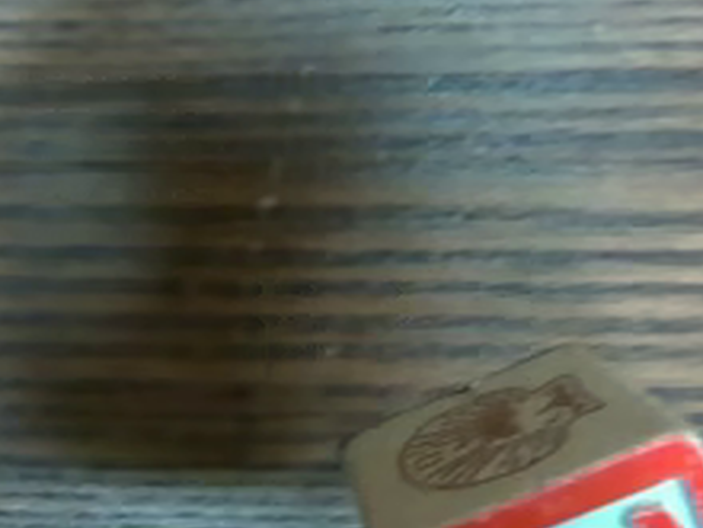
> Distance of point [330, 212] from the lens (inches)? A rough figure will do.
about 5 in
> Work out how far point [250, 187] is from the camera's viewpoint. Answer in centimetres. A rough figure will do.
about 11 cm
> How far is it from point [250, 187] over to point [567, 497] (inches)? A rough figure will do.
about 2 in
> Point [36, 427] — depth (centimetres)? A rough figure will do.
about 12 cm
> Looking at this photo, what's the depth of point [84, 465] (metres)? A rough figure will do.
about 0.12 m
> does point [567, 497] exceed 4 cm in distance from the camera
yes
